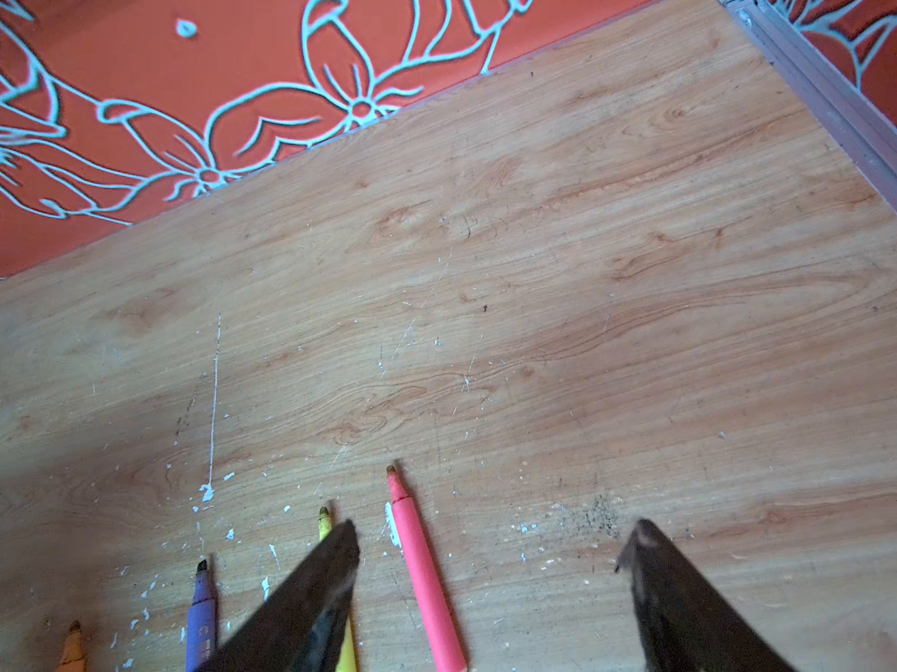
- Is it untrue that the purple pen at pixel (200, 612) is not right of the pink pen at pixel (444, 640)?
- no
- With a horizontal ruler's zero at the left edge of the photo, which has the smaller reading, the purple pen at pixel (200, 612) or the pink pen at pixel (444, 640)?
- the purple pen
